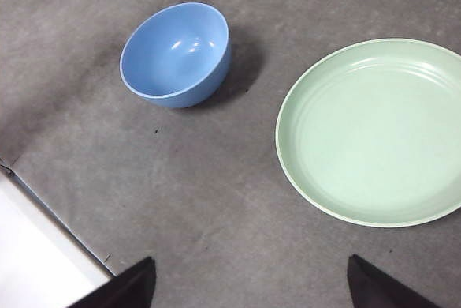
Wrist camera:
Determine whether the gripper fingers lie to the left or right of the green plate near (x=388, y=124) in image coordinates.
Left.
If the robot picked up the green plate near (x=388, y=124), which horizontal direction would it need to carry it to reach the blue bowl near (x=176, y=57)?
Left.
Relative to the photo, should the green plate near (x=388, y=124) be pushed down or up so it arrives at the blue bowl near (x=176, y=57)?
Up.
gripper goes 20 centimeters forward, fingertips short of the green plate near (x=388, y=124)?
Yes.
